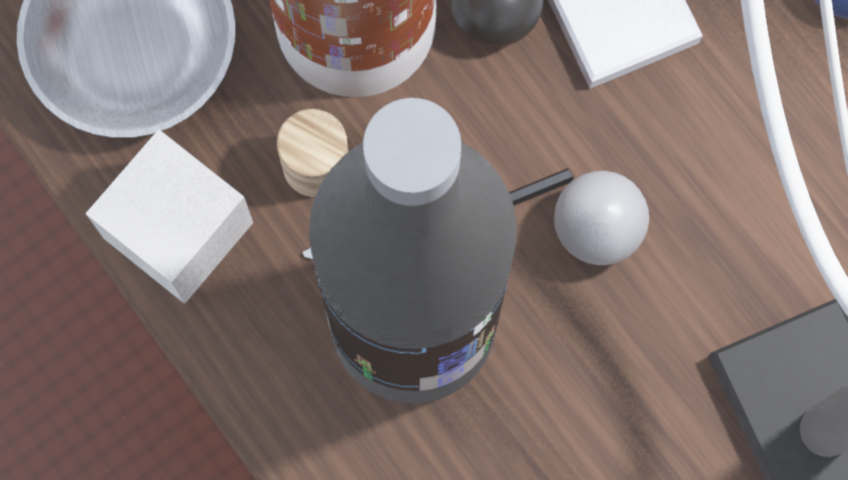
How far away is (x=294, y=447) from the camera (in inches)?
34.13

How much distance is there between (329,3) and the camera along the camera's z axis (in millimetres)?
779

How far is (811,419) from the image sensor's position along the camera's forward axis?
2.723 feet

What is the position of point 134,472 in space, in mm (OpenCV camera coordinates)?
(-234, 188, 1547)

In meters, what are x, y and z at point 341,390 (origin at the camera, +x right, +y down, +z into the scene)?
(-0.038, 0.069, 0.873)

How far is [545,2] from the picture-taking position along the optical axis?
914 mm

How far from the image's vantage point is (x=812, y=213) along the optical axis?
2.461ft

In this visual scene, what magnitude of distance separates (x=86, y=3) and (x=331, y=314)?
0.806 ft

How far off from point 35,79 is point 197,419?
27.91 inches

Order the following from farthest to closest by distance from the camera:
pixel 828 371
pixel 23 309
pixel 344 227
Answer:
pixel 23 309 → pixel 828 371 → pixel 344 227

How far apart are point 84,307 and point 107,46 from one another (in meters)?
0.700

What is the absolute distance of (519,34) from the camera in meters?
0.883

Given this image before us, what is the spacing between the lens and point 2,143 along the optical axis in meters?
1.607

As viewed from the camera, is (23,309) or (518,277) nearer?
(518,277)

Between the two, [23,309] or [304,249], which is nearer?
[304,249]

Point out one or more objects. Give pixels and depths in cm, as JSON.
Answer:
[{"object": "cylinder", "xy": [310, 148], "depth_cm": 85.7}, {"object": "block", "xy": [171, 216], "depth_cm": 84.0}]

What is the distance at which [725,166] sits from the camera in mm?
897

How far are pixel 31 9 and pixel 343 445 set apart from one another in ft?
0.818
